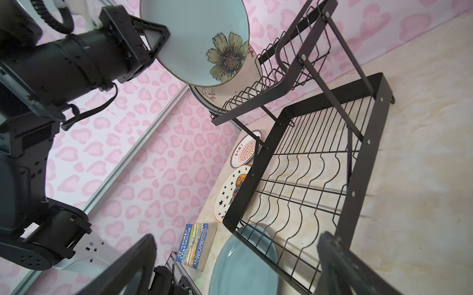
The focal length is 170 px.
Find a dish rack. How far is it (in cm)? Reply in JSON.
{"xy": [303, 191], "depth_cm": 39.6}
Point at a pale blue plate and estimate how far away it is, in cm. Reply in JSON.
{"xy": [242, 274], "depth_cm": 38.6}
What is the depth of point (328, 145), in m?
0.413
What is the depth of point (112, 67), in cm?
21.8
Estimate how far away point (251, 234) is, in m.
0.412
